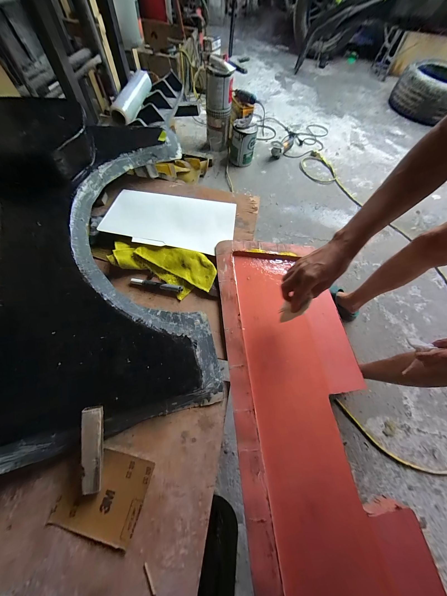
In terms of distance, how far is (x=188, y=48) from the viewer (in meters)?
1.778

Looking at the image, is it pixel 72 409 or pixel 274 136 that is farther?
pixel 274 136

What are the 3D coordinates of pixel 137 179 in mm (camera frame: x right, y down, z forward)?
(-297, -407, 714)

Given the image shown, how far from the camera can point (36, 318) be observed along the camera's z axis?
41.0 cm

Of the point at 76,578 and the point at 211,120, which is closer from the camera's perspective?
the point at 76,578

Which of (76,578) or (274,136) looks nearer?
(76,578)

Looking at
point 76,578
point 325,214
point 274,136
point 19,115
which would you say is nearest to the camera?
point 76,578

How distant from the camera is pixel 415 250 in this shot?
1.949 ft

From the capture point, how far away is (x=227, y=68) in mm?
1245

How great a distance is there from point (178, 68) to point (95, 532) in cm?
261.0

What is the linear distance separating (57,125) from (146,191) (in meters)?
0.242

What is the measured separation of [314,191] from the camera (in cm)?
141.7

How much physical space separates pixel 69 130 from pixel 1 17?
1.012m

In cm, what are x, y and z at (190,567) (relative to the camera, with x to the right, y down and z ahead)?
(-5.3, 42.7, 32.9)

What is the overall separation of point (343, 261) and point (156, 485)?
51.8 cm

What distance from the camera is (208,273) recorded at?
21.40 inches

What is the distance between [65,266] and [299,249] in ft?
1.903

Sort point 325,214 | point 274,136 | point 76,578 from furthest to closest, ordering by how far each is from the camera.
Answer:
point 274,136 > point 325,214 > point 76,578

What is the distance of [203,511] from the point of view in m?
0.359

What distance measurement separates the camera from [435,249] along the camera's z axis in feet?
1.846

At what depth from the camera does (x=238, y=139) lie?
1.341 m

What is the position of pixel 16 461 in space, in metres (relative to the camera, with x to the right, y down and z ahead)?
(-0.346, 0.274, 0.346)

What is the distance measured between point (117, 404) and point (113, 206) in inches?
21.46
